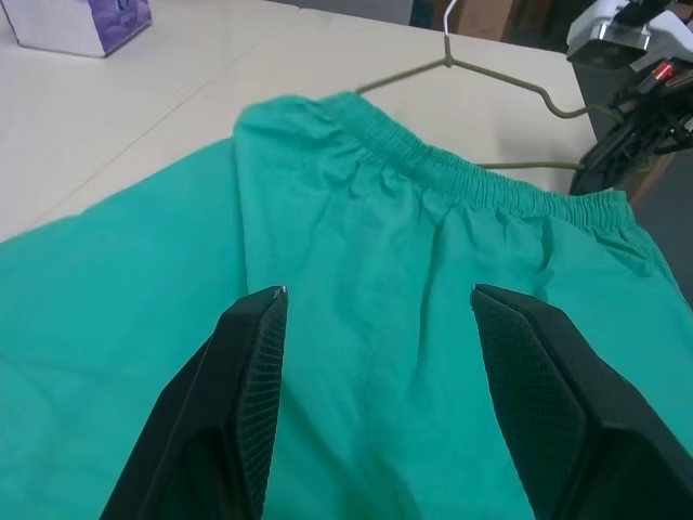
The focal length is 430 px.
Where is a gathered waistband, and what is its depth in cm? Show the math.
Position in the image: (431, 167)
Edges: (335, 120), (619, 226)
Apparent size = √((619 − 335)² + (226 − 120)²) = 303 px
Physical size ≈ 19.8 cm
Distance = focal length × physical size ÷ apparent size = 430 × 19.8 ÷ 303 = 28.1 cm
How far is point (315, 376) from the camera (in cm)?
17.9
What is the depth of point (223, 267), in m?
0.232
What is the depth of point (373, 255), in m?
0.237
